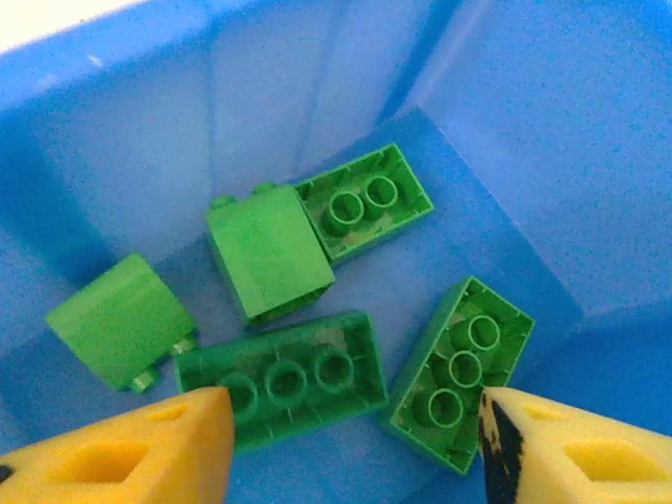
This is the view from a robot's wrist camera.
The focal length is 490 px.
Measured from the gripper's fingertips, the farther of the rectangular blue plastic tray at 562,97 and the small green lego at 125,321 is the rectangular blue plastic tray.
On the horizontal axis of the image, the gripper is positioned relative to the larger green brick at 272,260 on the right.
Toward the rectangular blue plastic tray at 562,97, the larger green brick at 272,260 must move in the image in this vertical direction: up.
